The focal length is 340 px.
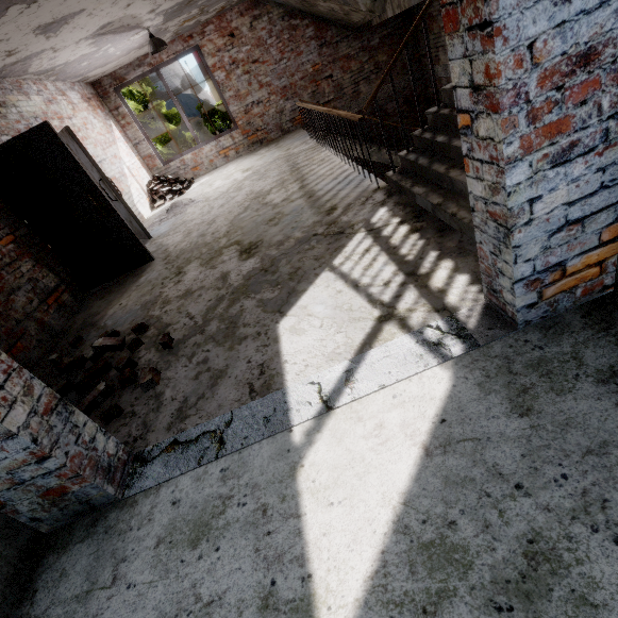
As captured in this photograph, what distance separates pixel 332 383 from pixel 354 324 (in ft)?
1.60

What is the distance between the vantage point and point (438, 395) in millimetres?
1693

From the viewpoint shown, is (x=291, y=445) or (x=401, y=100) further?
(x=401, y=100)

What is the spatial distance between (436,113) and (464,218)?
158cm

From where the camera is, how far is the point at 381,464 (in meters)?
1.55

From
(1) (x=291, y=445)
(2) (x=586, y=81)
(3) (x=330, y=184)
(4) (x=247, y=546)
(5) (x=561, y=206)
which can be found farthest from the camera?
(3) (x=330, y=184)

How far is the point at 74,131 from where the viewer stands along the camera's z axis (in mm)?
7173

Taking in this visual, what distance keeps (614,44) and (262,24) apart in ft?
34.1

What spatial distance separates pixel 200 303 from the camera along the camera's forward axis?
3563 millimetres

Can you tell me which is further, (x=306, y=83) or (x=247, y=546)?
(x=306, y=83)

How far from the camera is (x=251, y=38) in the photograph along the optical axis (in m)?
8.93

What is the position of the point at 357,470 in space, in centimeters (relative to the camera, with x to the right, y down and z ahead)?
(22, 74, 157)

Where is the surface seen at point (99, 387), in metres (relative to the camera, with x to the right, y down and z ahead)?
(-1.75, 0.65, 2.89)

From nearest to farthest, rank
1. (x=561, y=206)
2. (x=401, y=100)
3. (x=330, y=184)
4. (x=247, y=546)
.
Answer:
(x=561, y=206) → (x=247, y=546) → (x=330, y=184) → (x=401, y=100)

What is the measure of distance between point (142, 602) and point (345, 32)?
38.9 ft

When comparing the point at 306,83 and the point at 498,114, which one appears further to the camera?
the point at 306,83

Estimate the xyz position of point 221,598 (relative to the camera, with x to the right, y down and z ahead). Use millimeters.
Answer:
(-351, 1164, 1412)

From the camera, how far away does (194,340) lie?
9.95 ft

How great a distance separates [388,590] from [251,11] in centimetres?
1158

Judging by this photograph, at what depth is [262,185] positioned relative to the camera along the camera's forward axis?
646 cm

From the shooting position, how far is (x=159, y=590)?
60.5 inches

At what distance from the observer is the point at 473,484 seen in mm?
1345

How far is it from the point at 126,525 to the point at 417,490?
1.55m
